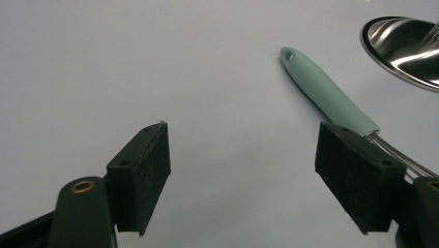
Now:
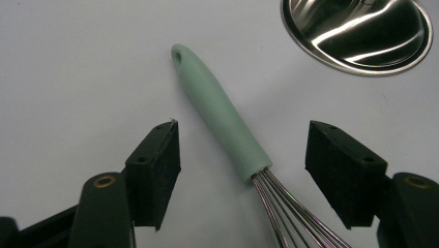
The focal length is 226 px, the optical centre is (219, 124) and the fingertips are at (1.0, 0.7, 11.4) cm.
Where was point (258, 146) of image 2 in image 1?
[364, 117]
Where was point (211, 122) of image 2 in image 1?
[321, 101]
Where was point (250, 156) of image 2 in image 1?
[359, 122]
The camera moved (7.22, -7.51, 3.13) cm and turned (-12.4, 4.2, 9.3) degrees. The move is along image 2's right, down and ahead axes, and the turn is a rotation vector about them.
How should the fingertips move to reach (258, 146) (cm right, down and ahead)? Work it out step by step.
Same point in image 1: (364, 117)
Lens distortion: small
Corrected for the turn = (364, 117) rotated by (12.4, -4.2, -9.3) degrees = (340, 46)
Parallax in y = 46 - 146 = -100 px
Pixels from centre = 46 - 124 = -78 px
Depth = (focal length * move down - pixels from centre * move ahead) / parallax = (226 * (-7.51) - (-78) * 3.13) / (-100) = (-1697.26 - (-244.14)) / (-100) = -1453.12 / (-100) = 14.5 cm
Right of the camera = (x - centre x) * depth / focal length = (258 - 219) * 14.5 / 226 = 2.5 cm
Down from the camera = (y - centre y) * depth / focal length = (146 - 124) * 14.5 / 226 = 1.4 cm
From the fingertips = (right, down, depth) - fingertips = (2.5, 1.4, 14.5) - (1.0, 0.7, 11.4) = (1.5, 0.7, 3.1) cm
Would closing now pinch that exact spot? no
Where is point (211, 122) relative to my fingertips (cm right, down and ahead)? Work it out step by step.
Same point in image 1: (321, 101)
Lens distortion: small
Corrected for the turn = (321, 101) rotated by (12.4, -4.2, -9.3) degrees = (297, 36)
Parallax in x = 297 - 211 = 86 px
Pixels from centre = 297 - 219 = 78 px
Depth = (focal length * move right - pixels from centre * move ahead) / parallax = (226 * 7.22 - 78 * 3.13) / 86 = (1631.72 - 244.14) / 86 = 1387.58 / 86 = 16.1 cm
Right of the camera = (x - centre x) * depth / focal length = (211 - 219) * 16.1 / 226 = -0.6 cm
Down from the camera = (y - centre y) * depth / focal length = (122 - 124) * 16.1 / 226 = -0.1 cm
From the fingertips = (right, down, depth) - fingertips = (-0.6, -0.1, 16.1) - (1.0, 0.7, 11.4) = (-1.6, -0.8, 4.7) cm
Would closing now pinch that exact spot? no
